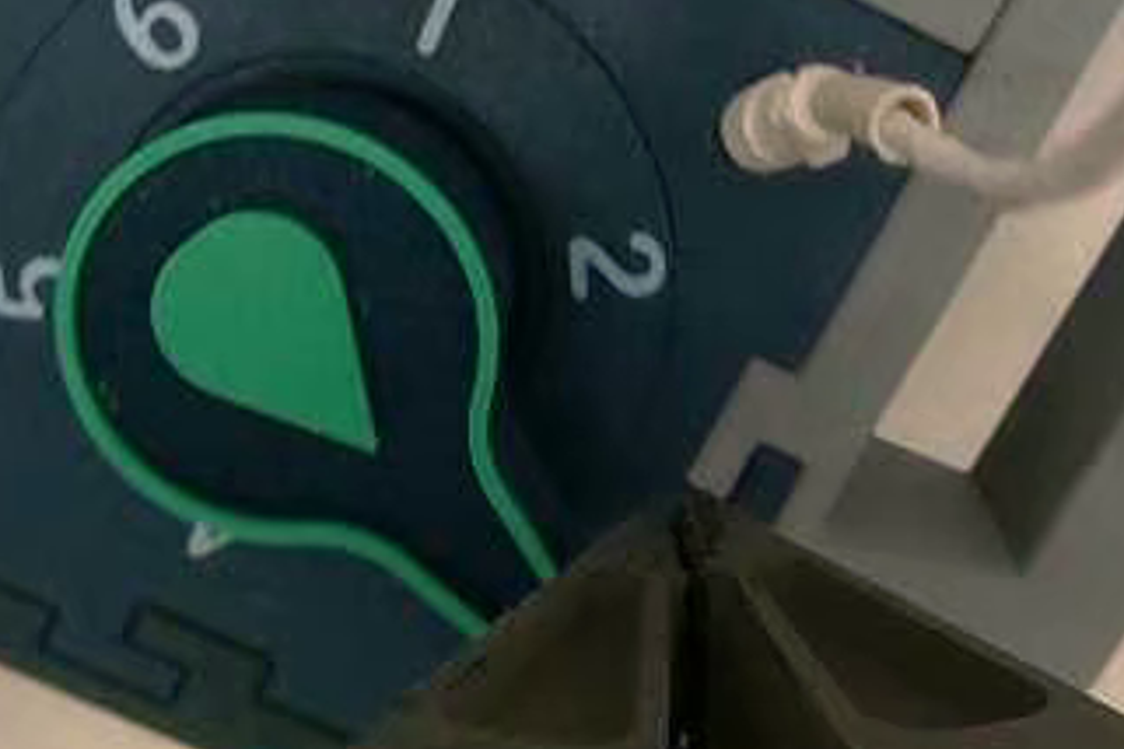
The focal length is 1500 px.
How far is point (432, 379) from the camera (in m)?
0.14
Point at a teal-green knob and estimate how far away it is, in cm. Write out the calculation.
Pixel: (267, 323)
Opposite edges: (70, 408), (507, 347)
Size in the image = sqrt((507 - 70)^2 + (408 - 347)^2) = 441 px
Actual size: about 4.1 cm
Depth = focal length * actual size / size in the image = 1500 * 4.1 / 441 = 13.9 cm
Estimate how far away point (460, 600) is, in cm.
14.7
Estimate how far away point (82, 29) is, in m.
0.15
